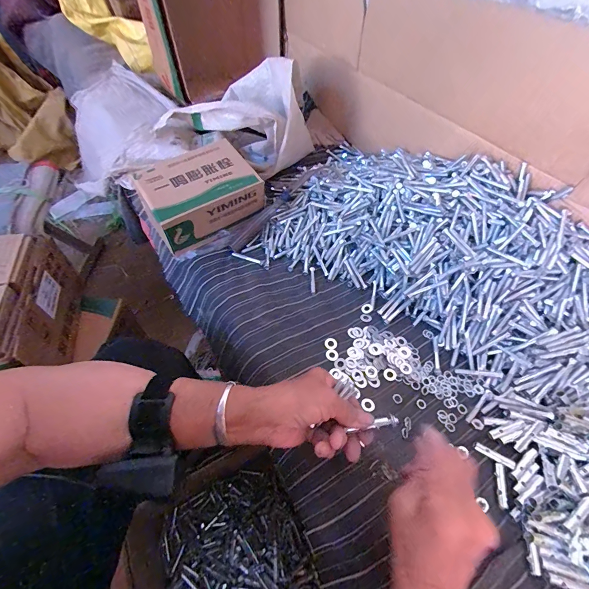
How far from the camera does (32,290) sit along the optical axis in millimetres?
586

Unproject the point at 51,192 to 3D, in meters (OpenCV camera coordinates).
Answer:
(-0.652, -0.273, 0.863)

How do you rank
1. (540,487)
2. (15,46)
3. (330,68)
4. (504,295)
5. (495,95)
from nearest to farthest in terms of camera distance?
(540,487), (504,295), (495,95), (330,68), (15,46)

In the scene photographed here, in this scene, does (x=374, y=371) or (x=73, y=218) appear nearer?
(x=374, y=371)

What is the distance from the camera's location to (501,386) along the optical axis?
0.43 metres

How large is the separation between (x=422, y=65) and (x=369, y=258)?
0.39m

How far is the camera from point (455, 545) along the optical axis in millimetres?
233

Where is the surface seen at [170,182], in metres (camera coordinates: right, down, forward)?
(-0.200, -0.181, 0.519)

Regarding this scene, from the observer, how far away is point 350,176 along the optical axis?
0.59 meters

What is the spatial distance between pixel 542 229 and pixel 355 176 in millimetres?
299

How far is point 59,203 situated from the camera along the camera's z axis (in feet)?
3.70

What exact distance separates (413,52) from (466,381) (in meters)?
0.59

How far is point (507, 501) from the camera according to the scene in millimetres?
352

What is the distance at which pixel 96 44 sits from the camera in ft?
3.11

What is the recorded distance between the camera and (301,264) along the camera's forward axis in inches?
21.49

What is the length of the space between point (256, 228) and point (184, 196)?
0.412 feet

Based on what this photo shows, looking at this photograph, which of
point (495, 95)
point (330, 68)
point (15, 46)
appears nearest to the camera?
point (495, 95)

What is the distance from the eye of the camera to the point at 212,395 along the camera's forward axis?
1.003 feet

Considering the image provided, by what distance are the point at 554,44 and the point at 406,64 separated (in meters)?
0.26

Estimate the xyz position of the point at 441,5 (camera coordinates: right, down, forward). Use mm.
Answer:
(237, -466, 520)

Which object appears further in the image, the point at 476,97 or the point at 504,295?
the point at 476,97

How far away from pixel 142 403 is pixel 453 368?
1.285 ft

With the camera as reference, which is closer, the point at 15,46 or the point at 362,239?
the point at 362,239
